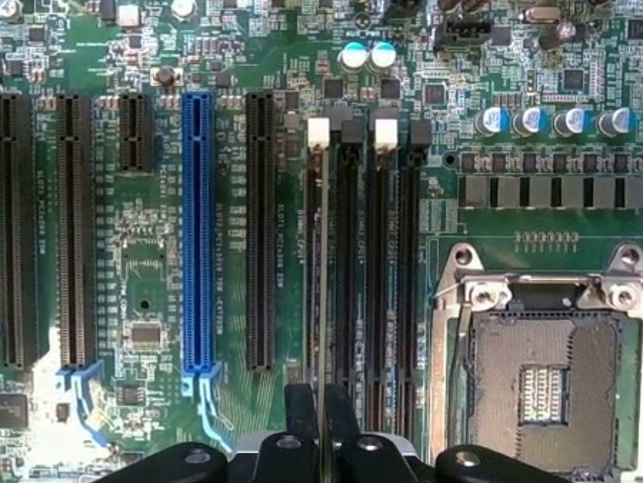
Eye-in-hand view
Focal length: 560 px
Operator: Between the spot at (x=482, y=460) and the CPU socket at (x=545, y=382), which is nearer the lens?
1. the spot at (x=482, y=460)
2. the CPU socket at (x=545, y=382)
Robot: 1.
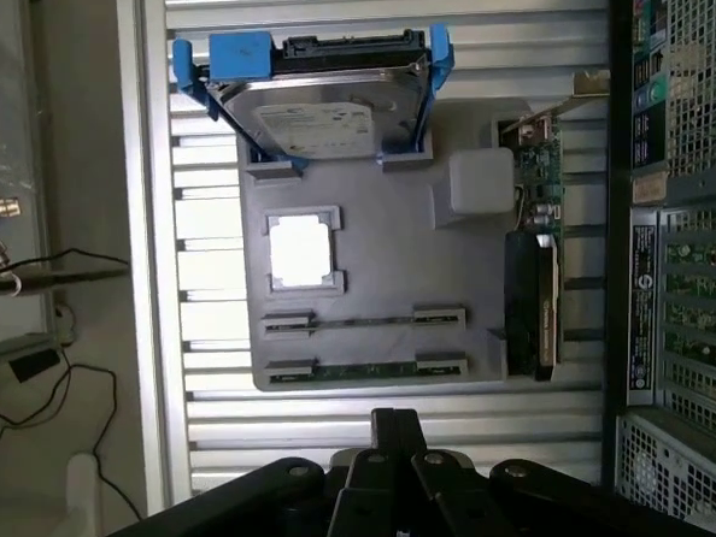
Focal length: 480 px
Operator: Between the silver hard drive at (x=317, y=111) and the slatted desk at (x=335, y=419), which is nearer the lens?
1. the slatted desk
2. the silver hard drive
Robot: 2.
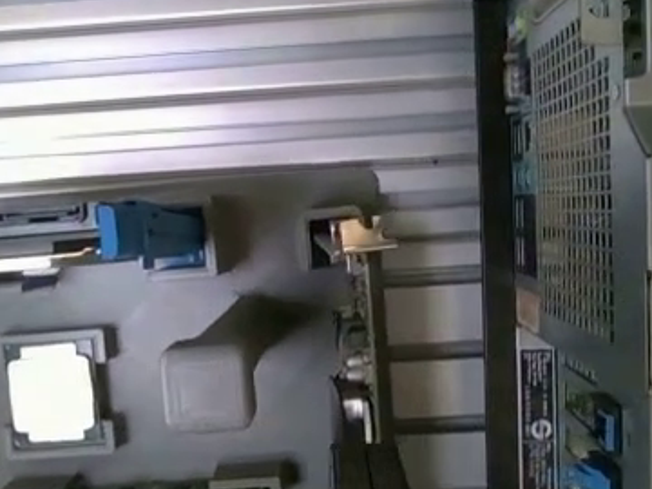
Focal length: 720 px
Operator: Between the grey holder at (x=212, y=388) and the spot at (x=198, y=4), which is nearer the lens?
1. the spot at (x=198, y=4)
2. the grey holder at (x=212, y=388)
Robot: 2.
